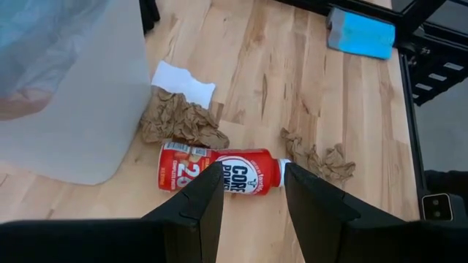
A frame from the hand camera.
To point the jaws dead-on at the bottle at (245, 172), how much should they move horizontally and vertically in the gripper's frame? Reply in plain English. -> To center the bottle at (245, 172) on the tool axis, the gripper moves 0.2 centimetres to the right and 10.4 centimetres down.
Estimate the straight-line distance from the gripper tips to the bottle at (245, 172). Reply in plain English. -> The bottle at (245, 172) lies roughly 21.4 centimetres from the fingertips.
